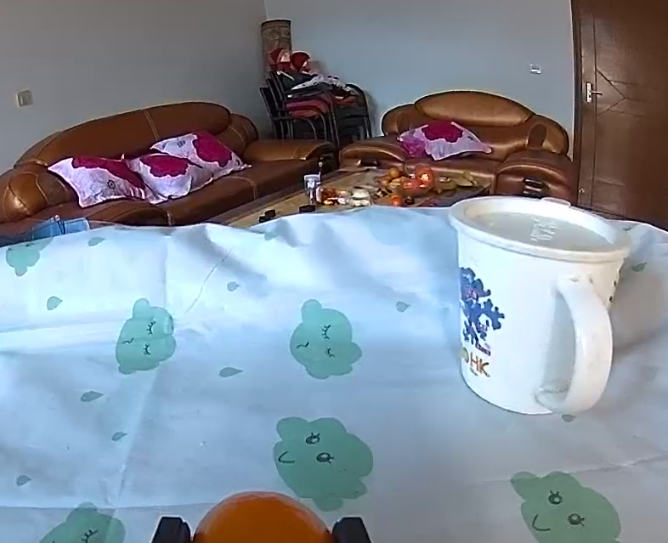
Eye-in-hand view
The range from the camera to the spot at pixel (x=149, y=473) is 218 millimetres.
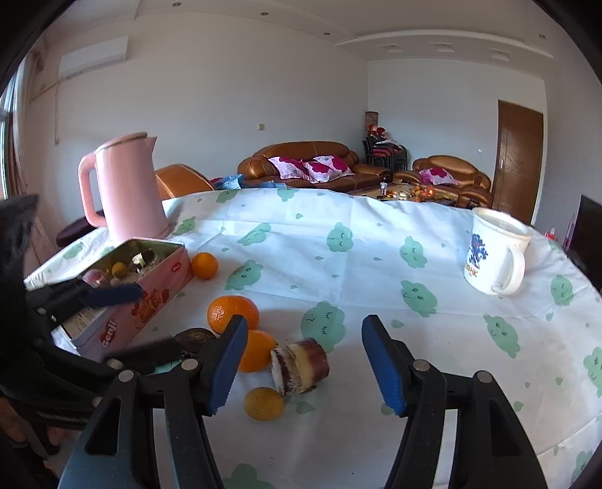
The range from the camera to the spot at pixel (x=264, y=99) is 2488 millimetres.
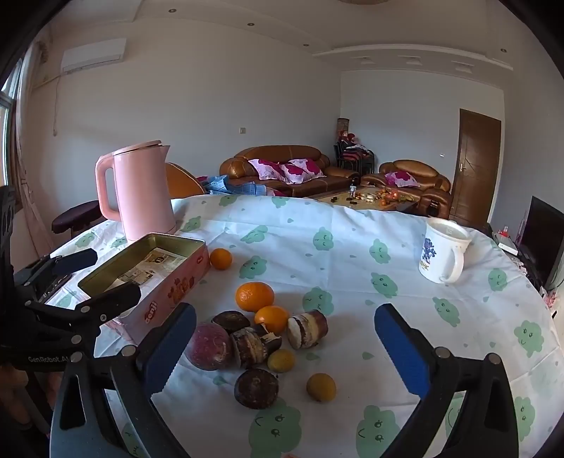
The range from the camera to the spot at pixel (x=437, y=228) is 324 millimetres.
